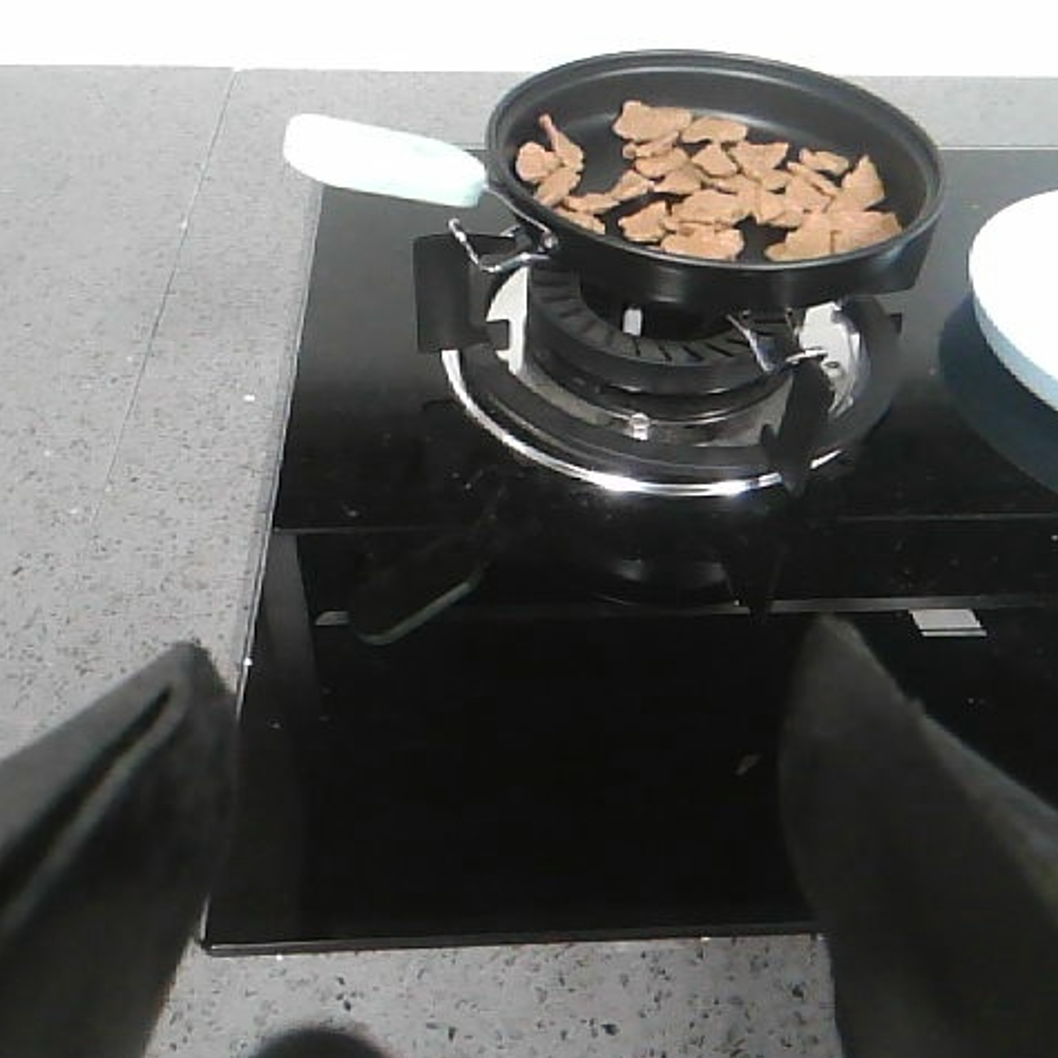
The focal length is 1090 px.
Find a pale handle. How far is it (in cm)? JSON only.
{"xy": [391, 164], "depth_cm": 32.8}
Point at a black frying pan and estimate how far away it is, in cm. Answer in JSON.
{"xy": [713, 166], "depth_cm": 41.3}
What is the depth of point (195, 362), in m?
0.441
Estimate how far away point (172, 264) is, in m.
0.491
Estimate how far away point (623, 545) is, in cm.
37.4
